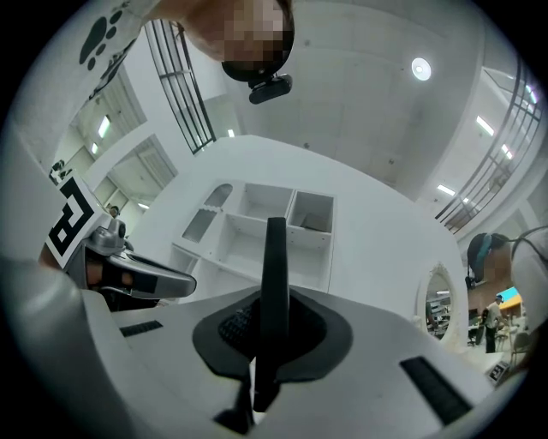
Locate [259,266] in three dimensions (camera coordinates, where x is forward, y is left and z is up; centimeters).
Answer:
(89.0, 11.8, -37.3)

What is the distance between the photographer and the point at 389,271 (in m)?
0.764

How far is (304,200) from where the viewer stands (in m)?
1.029

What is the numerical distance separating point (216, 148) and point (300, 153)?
188.4cm

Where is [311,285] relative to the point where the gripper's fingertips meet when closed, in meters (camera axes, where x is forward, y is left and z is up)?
(0.673, -0.247, -0.417)

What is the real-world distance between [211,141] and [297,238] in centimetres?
336.8

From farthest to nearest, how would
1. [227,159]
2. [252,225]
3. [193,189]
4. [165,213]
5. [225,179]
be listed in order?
[227,159] > [193,189] > [165,213] > [225,179] > [252,225]

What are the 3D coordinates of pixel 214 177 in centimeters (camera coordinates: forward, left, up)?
(174.1, 89.0, 55.3)

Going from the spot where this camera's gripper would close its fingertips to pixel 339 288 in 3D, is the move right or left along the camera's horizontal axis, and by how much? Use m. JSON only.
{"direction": "right", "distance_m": 0.448}

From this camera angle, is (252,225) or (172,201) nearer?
(252,225)

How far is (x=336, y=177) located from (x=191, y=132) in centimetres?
306.2

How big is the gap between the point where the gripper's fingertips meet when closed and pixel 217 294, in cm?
95.2

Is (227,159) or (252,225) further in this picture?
(227,159)

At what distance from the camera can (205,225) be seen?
2.781ft

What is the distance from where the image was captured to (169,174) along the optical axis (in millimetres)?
2051

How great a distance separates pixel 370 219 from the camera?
1063 mm

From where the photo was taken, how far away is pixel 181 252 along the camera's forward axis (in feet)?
2.810

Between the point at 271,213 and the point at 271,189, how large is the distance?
0.240m

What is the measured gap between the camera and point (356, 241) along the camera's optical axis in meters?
0.947

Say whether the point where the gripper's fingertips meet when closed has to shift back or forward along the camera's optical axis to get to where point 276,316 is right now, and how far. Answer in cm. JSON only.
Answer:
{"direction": "back", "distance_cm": 3.6}

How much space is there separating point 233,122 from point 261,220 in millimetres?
3737

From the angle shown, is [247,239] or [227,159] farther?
[227,159]

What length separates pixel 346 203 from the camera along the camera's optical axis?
1203 mm

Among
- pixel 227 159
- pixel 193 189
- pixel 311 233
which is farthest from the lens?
pixel 227 159

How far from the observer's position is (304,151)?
2014 millimetres

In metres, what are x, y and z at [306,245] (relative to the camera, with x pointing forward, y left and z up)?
(0.921, -0.228, -0.228)

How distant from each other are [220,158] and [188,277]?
97.35 inches
